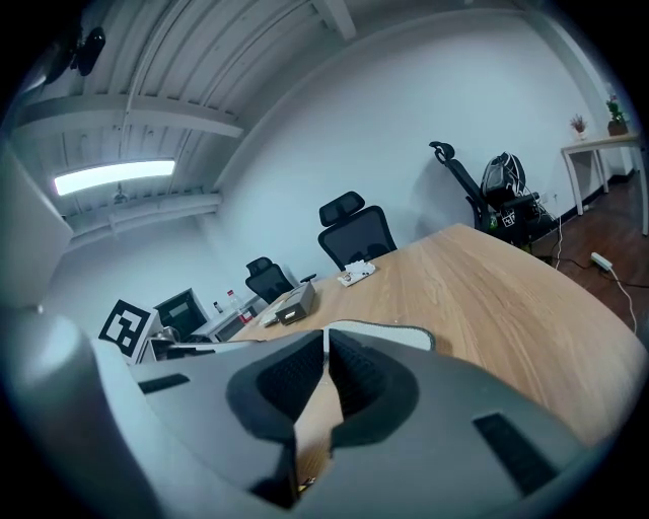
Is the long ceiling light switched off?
No, the long ceiling light is switched on.
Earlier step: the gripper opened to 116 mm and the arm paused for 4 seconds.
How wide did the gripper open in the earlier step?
The gripper opened to 116 mm.
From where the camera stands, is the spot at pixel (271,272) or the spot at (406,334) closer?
It looks like the spot at (406,334) is nearer.
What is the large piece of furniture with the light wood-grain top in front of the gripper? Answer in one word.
Table
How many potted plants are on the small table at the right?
There are two potted plants on the small table.
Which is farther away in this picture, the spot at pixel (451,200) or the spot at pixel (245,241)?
My answer is the spot at pixel (245,241).
